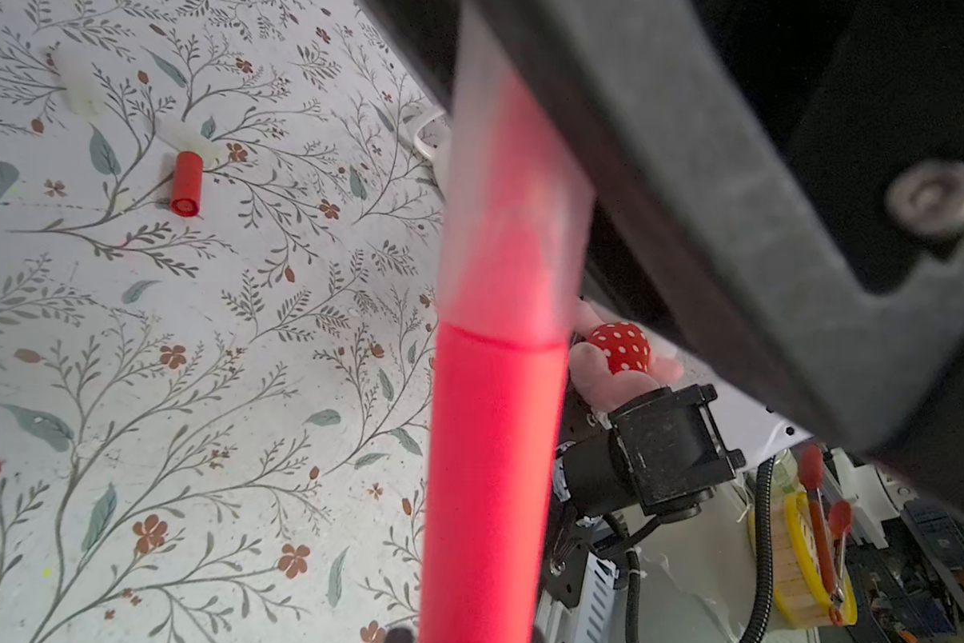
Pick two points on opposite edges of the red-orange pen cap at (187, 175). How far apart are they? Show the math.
Physical span ≈ 4.1 cm
Edges: (184, 217), (189, 151)
Apparent span = √((189 − 184)² + (217 − 151)²) = 66 px
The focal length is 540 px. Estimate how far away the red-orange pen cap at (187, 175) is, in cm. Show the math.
Depth = focal length × physical span / apparent span = 540 × 4.1 / 66 = 33.5 cm
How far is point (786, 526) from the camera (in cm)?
71.5
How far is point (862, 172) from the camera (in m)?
0.061
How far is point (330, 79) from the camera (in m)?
0.504
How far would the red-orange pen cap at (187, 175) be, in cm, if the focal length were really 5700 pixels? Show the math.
Depth = focal length × physical span / apparent span = 5700 × 4.1 / 66 = 354.1 cm
